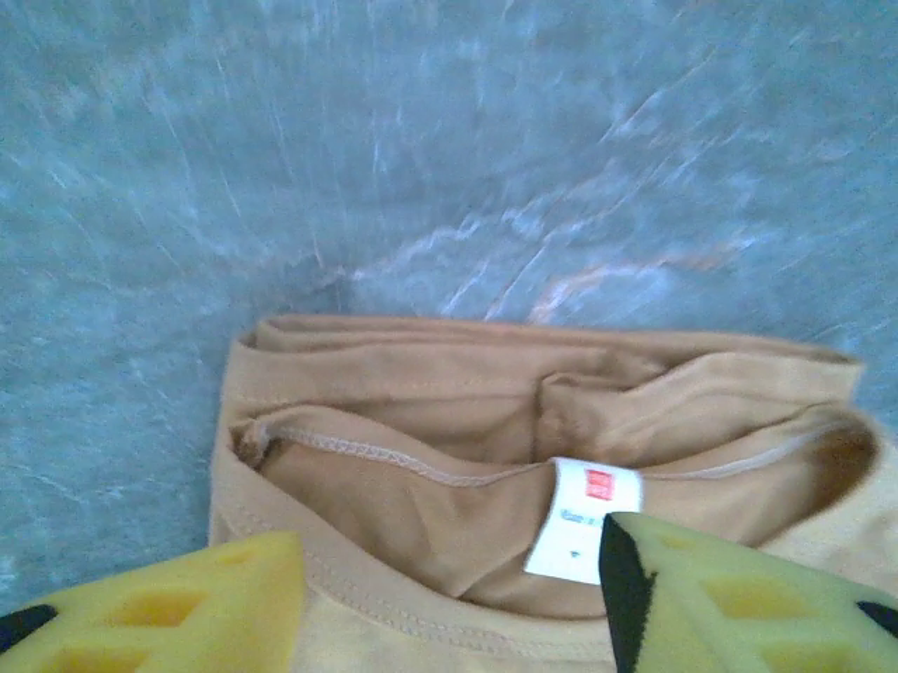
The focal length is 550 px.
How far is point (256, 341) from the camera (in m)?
0.153
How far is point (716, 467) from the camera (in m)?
0.171
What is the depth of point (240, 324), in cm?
15.5
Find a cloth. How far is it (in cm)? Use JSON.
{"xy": [397, 440], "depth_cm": 14.7}
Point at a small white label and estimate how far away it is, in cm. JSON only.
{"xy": [591, 490], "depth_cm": 14.7}
